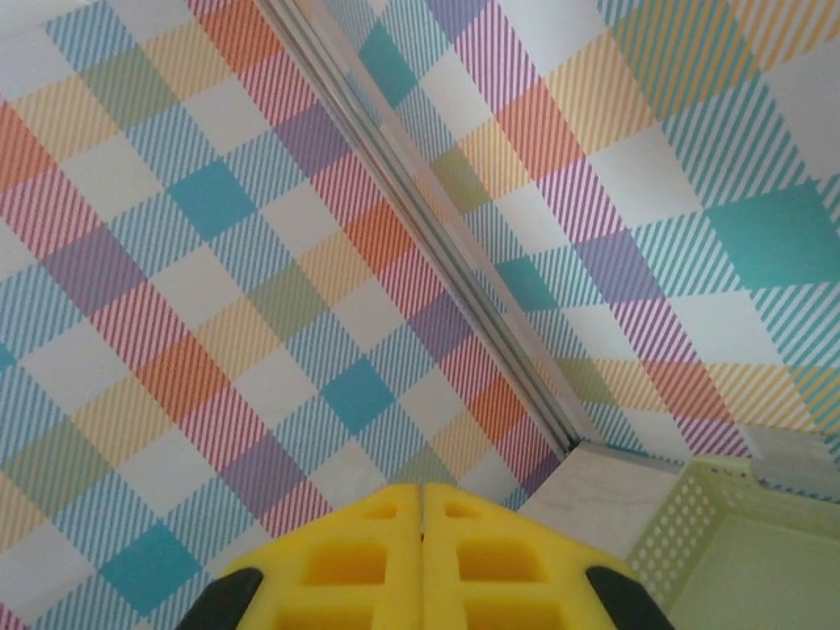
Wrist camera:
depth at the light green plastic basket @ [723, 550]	54.2 cm
